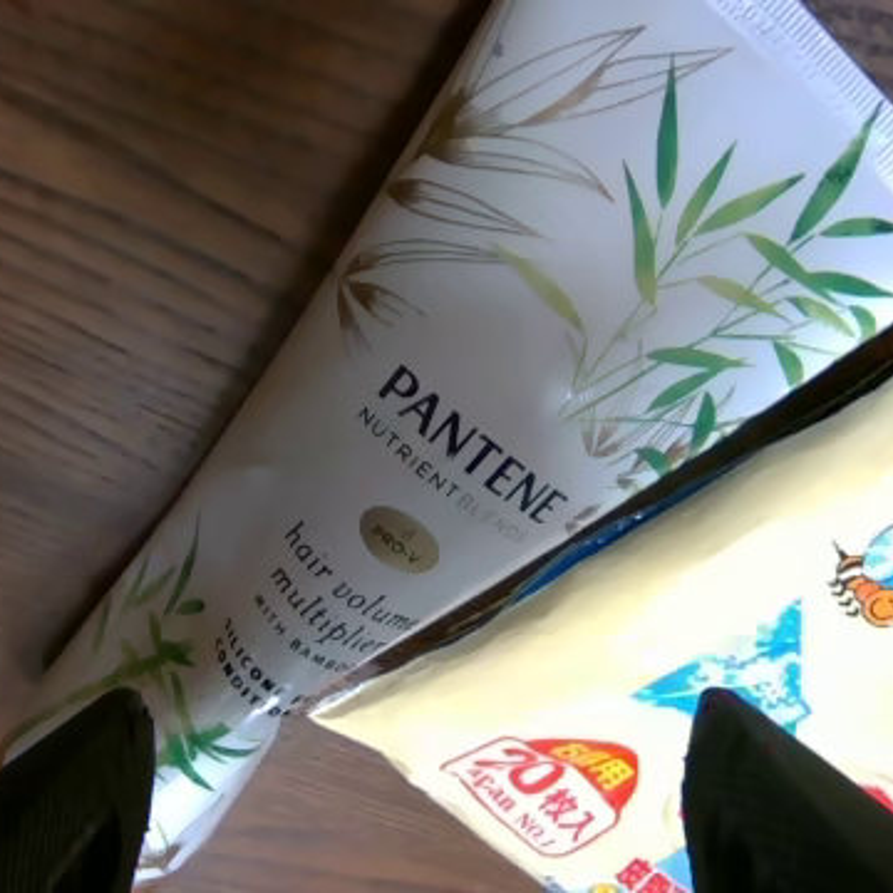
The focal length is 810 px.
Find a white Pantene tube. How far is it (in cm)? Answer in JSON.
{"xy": [666, 214], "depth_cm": 10.6}
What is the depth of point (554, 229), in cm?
10.4
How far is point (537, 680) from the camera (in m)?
0.15
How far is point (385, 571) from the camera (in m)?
0.12
